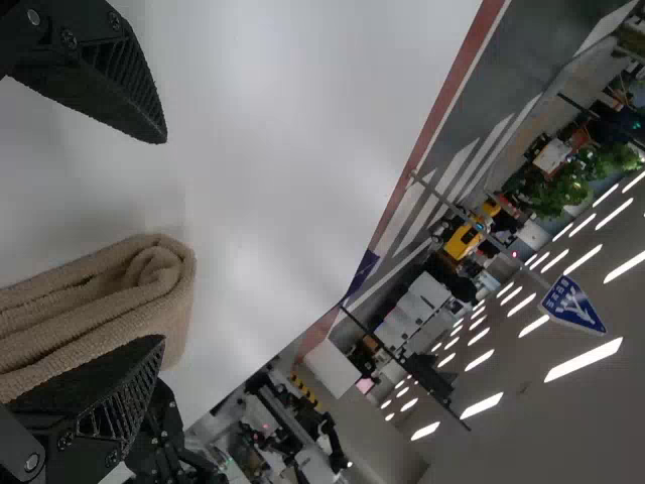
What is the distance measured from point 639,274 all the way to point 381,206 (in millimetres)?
6086

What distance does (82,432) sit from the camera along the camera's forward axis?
0.118m

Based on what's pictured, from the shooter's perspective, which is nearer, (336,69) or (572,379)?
(336,69)

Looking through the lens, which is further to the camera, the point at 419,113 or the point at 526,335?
the point at 526,335

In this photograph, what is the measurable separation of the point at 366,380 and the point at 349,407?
109.35 inches

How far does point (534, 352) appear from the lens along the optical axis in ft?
19.593

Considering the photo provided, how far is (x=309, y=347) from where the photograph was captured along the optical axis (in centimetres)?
643.3

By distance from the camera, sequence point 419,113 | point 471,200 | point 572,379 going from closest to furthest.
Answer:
point 419,113
point 572,379
point 471,200

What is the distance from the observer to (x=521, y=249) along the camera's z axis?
940.7 cm

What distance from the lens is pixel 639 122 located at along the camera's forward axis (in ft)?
23.033

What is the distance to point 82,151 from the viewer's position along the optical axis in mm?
199

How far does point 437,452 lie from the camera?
19.921ft

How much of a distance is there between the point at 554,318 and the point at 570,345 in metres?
3.021

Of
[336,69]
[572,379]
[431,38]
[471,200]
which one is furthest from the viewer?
[471,200]

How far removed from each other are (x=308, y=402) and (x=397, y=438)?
13.273 feet

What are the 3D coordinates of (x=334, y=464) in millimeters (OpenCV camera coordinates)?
(93, 1723, 2994)

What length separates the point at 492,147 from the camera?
5.504 m

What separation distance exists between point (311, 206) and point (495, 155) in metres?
6.293

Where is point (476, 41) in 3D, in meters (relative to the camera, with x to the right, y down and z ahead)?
(1.043, -1.329, 2.653)

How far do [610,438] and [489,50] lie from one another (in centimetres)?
360.6

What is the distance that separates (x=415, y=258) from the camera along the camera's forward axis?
26.669 ft

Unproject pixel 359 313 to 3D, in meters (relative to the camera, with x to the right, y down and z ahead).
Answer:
(0.725, 1.451, 7.683)

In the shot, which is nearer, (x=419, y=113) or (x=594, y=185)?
(x=419, y=113)
